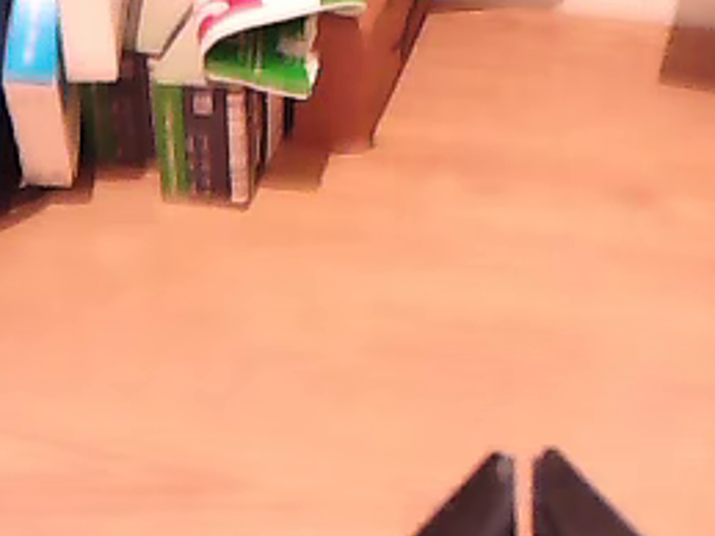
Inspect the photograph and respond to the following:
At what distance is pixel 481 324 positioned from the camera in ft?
1.282

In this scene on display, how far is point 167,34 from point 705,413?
0.226 meters

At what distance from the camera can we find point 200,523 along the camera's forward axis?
0.323m

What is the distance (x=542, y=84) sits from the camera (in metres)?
0.530

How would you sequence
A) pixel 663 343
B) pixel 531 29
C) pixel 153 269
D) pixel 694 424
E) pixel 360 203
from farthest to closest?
pixel 531 29 → pixel 360 203 → pixel 153 269 → pixel 663 343 → pixel 694 424

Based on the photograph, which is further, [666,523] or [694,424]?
[694,424]

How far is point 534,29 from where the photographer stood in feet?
1.887

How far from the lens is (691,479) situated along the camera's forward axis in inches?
13.28

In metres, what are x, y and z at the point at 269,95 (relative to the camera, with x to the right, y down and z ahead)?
(-0.030, -0.060, 0.437)

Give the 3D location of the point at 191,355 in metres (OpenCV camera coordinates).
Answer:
(-0.048, 0.026, 0.376)

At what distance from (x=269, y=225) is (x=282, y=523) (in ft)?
0.450

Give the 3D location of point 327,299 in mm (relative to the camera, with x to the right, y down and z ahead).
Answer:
(-9, 10, 400)

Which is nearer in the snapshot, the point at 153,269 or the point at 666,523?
the point at 666,523

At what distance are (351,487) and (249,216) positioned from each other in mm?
135

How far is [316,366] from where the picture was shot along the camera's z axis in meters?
0.374

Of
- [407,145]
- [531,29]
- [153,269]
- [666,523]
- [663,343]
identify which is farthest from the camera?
[531,29]

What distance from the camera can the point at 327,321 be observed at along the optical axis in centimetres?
39.1

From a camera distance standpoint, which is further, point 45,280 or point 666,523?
point 45,280

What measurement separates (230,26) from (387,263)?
0.303 ft

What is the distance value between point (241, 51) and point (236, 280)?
76 millimetres

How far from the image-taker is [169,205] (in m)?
0.442

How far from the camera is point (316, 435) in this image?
34.9 centimetres

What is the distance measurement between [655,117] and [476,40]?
9.9 centimetres
